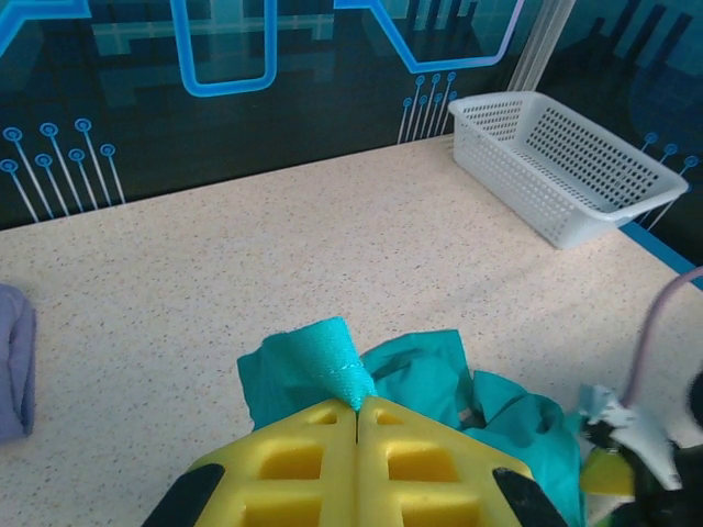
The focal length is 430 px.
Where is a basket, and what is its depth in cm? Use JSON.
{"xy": [577, 181], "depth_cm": 81.2}
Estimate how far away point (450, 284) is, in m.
0.594
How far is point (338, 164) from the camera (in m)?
0.760
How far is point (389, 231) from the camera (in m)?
0.656
